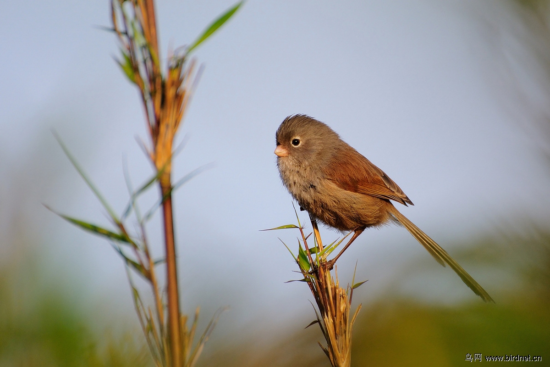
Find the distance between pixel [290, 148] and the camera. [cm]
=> 24.6 cm
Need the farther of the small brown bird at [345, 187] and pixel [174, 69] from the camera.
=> The small brown bird at [345, 187]
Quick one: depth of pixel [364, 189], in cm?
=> 23.5 cm
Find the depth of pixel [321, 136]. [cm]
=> 25.6 cm
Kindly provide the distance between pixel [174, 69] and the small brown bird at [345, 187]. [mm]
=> 149 mm
